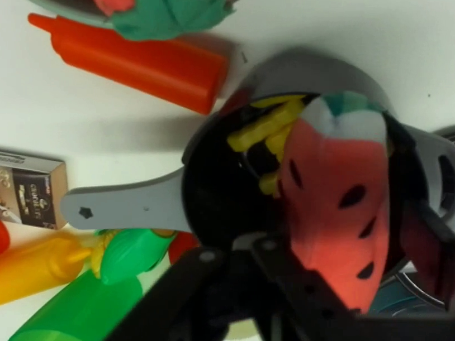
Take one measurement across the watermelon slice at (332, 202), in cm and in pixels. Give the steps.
Physical size ≈ 4.0 cm
Edges: (284, 203), (388, 201)
Apparent size = √((388 - 284)² + (203 - 201)²) = 104 px
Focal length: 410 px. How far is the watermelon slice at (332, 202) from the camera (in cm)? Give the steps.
Distance = focal length × physical size / apparent size = 410 × 4.0 / 104 = 15.8 cm
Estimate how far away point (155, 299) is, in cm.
10.0
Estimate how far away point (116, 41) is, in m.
0.222
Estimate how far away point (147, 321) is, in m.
0.092
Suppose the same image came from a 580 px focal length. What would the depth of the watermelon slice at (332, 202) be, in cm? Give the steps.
Distance = focal length × physical size / apparent size = 580 × 4.0 / 104 = 22.3 cm
